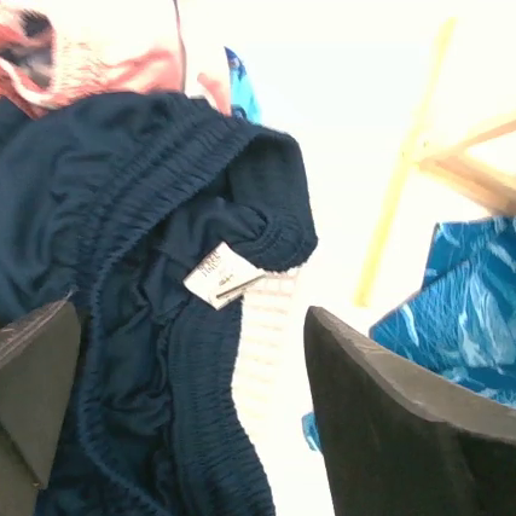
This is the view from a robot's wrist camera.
To be in line with the navy shorts at (144, 201), the fingertips should slide 1.0 in left.
